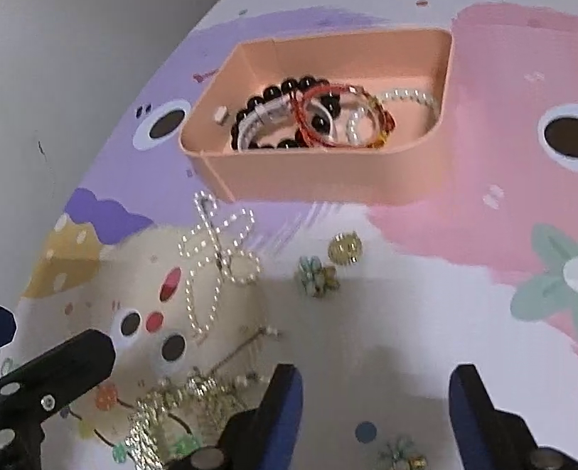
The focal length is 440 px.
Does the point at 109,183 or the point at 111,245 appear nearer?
the point at 111,245

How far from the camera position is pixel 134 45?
99.0 cm

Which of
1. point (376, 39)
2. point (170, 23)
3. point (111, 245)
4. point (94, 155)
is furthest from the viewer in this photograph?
point (170, 23)

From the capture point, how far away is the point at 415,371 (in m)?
0.194

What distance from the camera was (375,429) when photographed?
185 mm

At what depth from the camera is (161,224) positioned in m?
0.320

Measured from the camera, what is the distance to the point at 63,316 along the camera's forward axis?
1.022 feet

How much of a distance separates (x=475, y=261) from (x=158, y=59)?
1.095 metres

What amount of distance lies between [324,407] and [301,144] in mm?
175

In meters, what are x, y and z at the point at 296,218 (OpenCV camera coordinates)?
(0.004, -0.010, 0.273)

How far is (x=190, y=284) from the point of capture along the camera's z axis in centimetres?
27.6

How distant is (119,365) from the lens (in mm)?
263

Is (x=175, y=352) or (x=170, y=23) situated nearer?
(x=175, y=352)

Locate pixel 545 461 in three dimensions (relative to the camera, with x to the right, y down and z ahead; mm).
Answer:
(47, 43, 64)

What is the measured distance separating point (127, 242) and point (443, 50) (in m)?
0.275

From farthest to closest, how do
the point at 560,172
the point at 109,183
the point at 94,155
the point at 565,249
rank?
the point at 94,155
the point at 109,183
the point at 560,172
the point at 565,249

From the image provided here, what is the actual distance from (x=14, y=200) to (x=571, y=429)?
926mm

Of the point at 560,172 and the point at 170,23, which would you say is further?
the point at 170,23

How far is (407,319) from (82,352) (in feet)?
0.499

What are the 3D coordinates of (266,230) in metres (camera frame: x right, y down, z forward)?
(-0.014, -0.003, 0.277)

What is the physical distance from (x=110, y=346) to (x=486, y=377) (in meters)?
0.162

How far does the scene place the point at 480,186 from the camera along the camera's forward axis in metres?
0.238

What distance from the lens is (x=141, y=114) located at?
43.7cm
